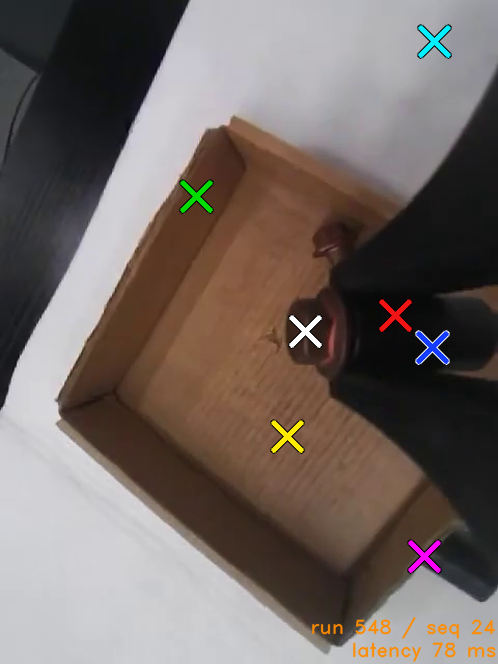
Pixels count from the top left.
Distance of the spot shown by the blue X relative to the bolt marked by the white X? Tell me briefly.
2.6cm or so.
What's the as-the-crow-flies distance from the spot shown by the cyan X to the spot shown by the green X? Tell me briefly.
11.8cm or so.
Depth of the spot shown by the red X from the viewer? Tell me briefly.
It's about 10.5cm away.
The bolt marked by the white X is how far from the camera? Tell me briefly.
I'd say 10.9cm.
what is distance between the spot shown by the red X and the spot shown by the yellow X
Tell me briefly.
14.8cm
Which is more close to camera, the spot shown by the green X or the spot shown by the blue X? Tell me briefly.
I'd say the spot shown by the blue X.
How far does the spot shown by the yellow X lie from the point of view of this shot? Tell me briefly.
24.3cm.
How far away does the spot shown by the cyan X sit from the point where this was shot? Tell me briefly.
That's 21.4cm.
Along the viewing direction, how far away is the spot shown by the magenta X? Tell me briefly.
I'd estimate 19.3cm.
